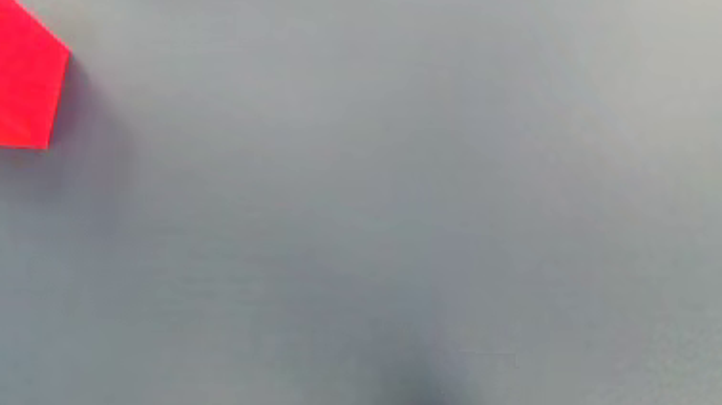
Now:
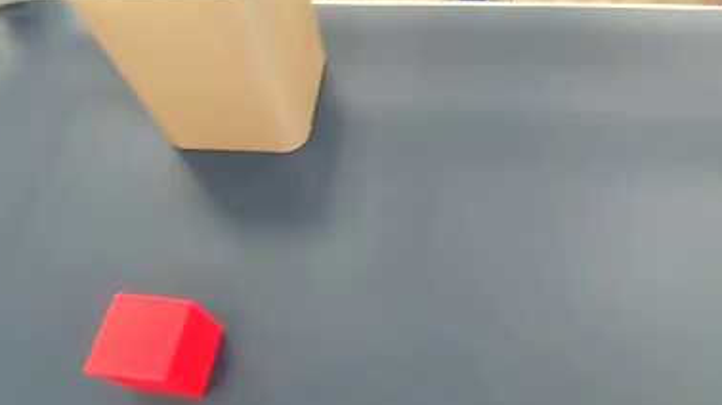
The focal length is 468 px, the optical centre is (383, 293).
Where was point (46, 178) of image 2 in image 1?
out of view
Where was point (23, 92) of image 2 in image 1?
out of view
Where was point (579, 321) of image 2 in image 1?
[629, 18]
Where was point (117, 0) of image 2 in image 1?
out of view
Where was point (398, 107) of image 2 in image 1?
out of view
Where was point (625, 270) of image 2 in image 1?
out of view
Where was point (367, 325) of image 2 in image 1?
[290, 31]
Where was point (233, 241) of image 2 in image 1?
out of view
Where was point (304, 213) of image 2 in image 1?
out of view
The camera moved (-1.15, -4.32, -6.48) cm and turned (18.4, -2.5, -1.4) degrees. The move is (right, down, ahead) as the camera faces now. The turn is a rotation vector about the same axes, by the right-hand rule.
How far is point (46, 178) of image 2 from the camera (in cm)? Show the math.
Same point in image 1: out of view, so can't triangulate
Depth ≈ 25.5 cm
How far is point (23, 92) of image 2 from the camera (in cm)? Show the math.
Same point in image 1: out of view, so can't triangulate
Depth ≈ 28.5 cm
